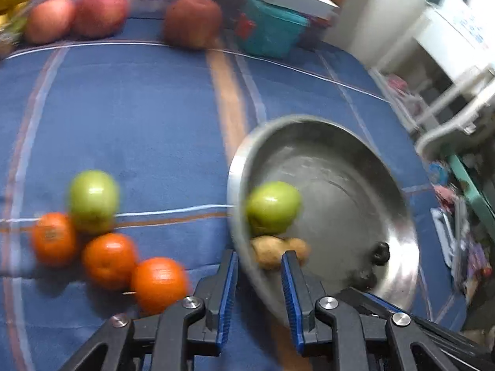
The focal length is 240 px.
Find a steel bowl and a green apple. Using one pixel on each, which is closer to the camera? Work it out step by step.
Steel bowl: at (354, 204), depth ≈ 26.6 cm
Green apple: at (273, 206), depth ≈ 17.5 cm
Depths: 17.5 < 26.6
Closer: green apple
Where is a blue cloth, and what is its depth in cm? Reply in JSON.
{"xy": [126, 105], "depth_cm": 19.2}
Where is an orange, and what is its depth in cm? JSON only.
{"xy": [159, 281], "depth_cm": 12.3}
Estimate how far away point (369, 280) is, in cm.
20.6
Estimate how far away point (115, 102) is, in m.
0.188
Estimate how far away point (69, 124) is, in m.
0.161
